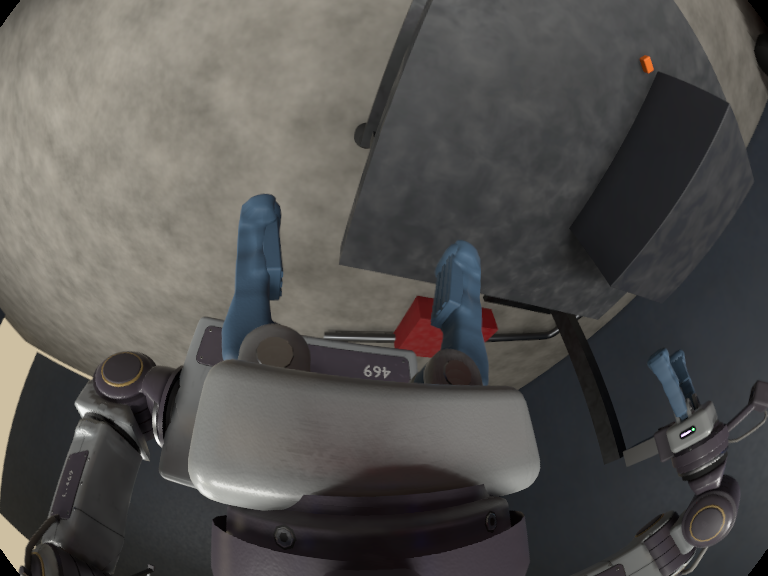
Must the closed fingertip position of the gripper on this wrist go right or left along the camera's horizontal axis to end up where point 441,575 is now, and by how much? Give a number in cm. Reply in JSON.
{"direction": "right", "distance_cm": 1.6}

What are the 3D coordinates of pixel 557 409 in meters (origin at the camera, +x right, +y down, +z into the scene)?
(2.034, 1.424, 2.625)

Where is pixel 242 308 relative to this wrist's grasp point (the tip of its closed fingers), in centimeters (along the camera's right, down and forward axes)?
(-3.0, 2.9, -5.1)

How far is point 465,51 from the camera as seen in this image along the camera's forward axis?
9.95 inches

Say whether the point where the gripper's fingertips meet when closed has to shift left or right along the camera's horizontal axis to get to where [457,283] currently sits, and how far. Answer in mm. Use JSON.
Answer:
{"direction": "right", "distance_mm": 37}

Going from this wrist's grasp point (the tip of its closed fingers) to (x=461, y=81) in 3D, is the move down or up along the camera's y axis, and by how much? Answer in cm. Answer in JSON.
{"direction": "up", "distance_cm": 24.5}

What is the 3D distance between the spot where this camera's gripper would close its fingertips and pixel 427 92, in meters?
0.298

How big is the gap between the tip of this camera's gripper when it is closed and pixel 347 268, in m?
1.462

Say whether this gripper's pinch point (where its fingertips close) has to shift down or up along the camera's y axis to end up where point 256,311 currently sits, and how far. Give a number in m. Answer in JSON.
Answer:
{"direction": "down", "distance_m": 0.030}

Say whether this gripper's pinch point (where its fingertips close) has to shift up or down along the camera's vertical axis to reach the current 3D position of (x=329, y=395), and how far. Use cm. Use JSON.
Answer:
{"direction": "down", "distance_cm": 4.2}

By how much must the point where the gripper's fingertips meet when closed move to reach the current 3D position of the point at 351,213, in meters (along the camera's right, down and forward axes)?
(-0.049, -0.107, 0.357)

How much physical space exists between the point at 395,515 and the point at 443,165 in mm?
418

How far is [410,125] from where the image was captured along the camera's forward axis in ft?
1.094

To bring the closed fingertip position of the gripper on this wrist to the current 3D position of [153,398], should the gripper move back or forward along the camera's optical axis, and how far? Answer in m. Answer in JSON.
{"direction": "forward", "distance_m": 0.084}

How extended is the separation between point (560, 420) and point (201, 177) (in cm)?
385.4

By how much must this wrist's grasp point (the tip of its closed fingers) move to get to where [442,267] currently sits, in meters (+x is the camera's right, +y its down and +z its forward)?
(0.035, 0.014, 0.003)

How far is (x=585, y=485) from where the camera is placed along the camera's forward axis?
186.7 cm

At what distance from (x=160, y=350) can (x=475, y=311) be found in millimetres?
3323

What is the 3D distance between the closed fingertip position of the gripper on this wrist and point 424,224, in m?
0.358

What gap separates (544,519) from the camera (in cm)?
212.7
